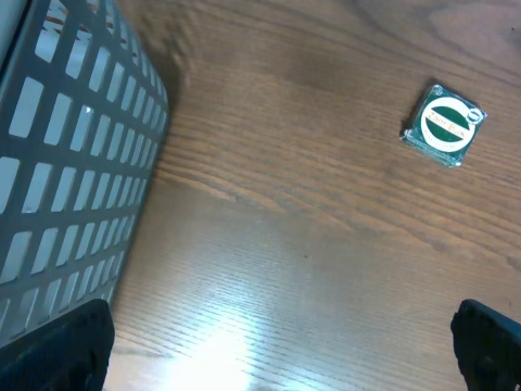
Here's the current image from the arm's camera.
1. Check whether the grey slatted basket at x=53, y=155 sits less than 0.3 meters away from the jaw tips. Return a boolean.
True
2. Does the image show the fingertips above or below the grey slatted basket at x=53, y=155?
Below.
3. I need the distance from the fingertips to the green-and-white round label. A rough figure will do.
Roughly 0.33 meters.
